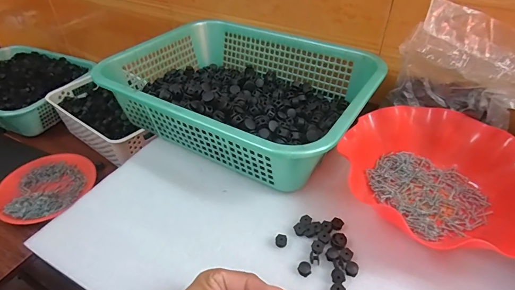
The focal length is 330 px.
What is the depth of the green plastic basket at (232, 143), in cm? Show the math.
Endpoints: (120, 52), (335, 147)
Actual size ~ 37.6 cm
Size in pixels = sqrt((335 - 120)**2 + (147 - 52)**2) = 235 px
Depth = focal length * actual size / size in pixels = 330 * 37.6 / 235 = 52.8 cm
